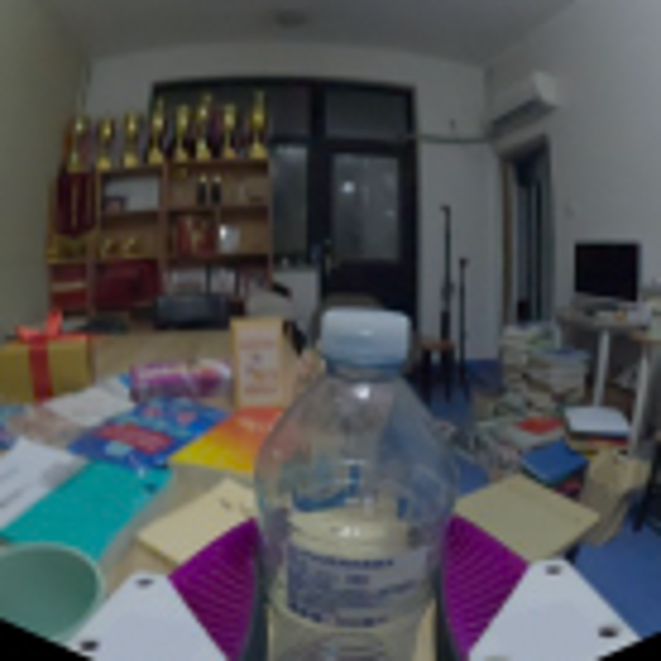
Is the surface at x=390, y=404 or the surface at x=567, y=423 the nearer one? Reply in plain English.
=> Of the two, the surface at x=390, y=404 and the surface at x=567, y=423, the one nearest the camera is the surface at x=390, y=404.
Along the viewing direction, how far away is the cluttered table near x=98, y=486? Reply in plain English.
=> The estimated depth of the cluttered table near x=98, y=486 from the camera is 38.8 cm.
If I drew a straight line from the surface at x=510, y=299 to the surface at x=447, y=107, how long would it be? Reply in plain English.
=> A straight line from the surface at x=510, y=299 to the surface at x=447, y=107 would be 194.0 cm long.
